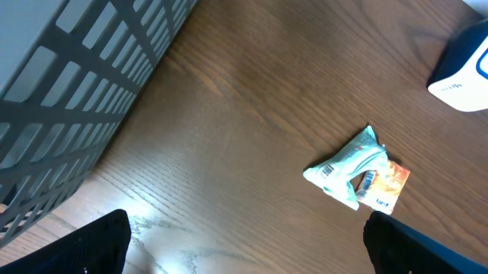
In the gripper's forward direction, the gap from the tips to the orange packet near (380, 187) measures 21.8 cm.
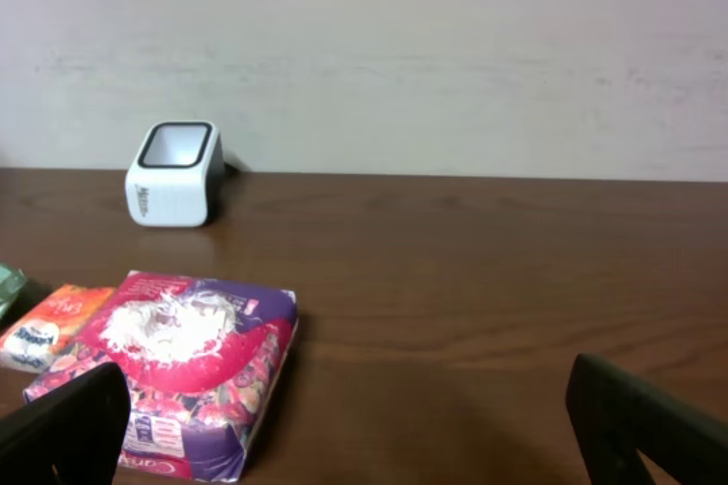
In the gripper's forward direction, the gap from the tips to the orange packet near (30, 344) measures 16.7 cm.
